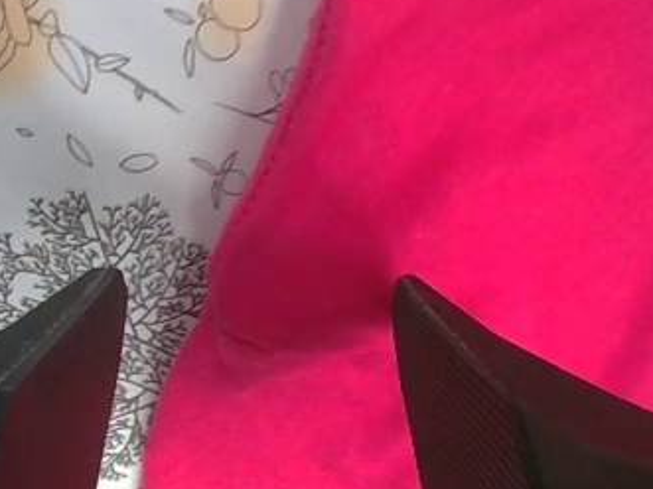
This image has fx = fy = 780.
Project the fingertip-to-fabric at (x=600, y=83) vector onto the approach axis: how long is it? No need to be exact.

The forward offset of the fabric at (x=600, y=83) from the gripper's fingertips along the gripper's pointing direction is 39 mm.

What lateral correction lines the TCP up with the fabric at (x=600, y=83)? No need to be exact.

To line the gripper up with the fabric at (x=600, y=83), it needs to move 72 mm to the right.

